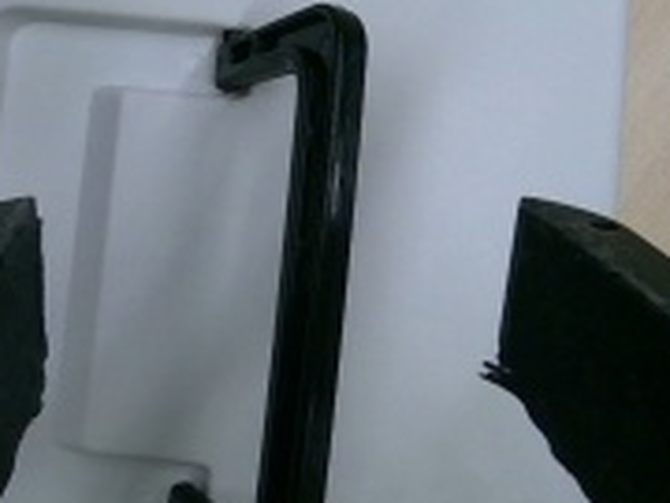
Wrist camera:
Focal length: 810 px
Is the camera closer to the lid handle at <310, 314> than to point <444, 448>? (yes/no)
Yes.
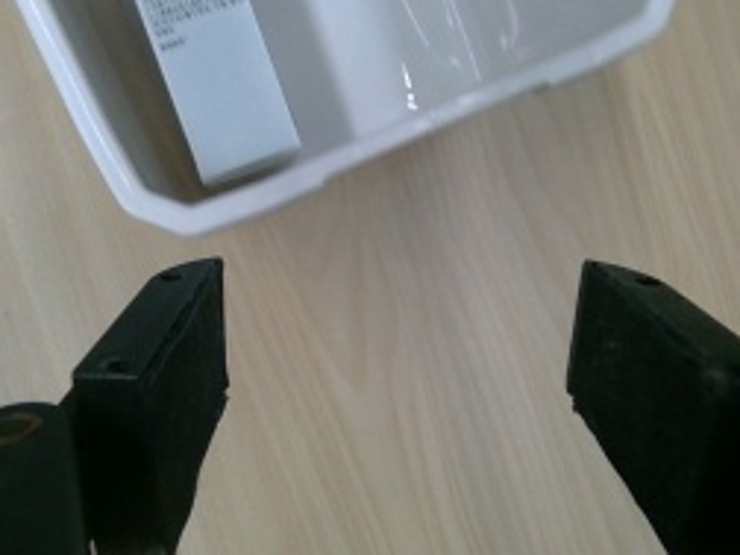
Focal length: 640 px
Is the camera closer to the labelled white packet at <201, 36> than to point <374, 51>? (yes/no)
Yes.
